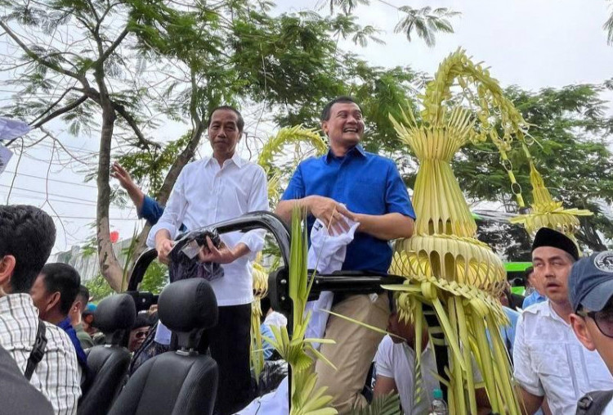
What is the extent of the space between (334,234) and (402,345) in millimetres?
961

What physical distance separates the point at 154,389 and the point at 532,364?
5.41 feet

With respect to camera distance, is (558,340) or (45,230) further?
(558,340)

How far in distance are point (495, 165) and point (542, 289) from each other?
32.1ft

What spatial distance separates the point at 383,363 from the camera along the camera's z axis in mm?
3068

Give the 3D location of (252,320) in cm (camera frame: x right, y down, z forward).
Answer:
(-34, 72, 371)

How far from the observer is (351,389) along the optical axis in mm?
2145

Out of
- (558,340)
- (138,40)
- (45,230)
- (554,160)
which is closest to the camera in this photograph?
(45,230)

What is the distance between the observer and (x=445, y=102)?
2.62 meters

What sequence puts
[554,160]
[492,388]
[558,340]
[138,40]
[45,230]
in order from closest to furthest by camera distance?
[45,230]
[492,388]
[558,340]
[138,40]
[554,160]

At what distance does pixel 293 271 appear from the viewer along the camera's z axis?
1.57 metres

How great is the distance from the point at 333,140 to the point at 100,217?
19.1ft

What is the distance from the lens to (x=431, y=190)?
247cm

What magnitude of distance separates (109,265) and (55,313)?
5074mm

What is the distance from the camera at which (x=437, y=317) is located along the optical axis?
88.4 inches

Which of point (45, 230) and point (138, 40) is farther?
point (138, 40)

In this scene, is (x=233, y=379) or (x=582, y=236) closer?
(x=233, y=379)

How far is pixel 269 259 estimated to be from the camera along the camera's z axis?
289 inches

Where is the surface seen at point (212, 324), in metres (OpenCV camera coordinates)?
(-0.35, 0.44, 2.17)

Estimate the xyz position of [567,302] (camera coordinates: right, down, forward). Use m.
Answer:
(1.21, 0.44, 2.68)

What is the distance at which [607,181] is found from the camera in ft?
40.9

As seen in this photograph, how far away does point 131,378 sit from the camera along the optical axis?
2.21m

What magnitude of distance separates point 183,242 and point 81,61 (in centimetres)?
610
